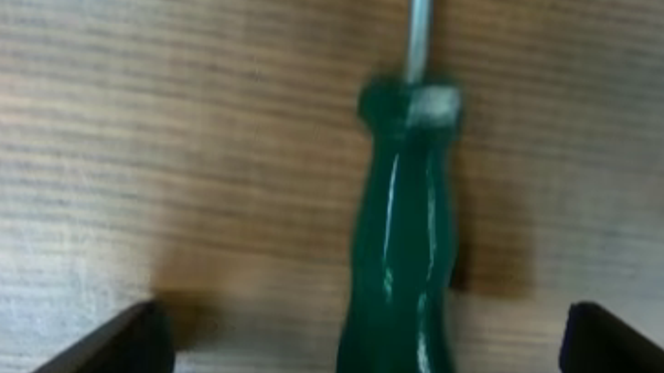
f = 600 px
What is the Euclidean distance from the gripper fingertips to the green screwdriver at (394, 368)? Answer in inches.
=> 0.3
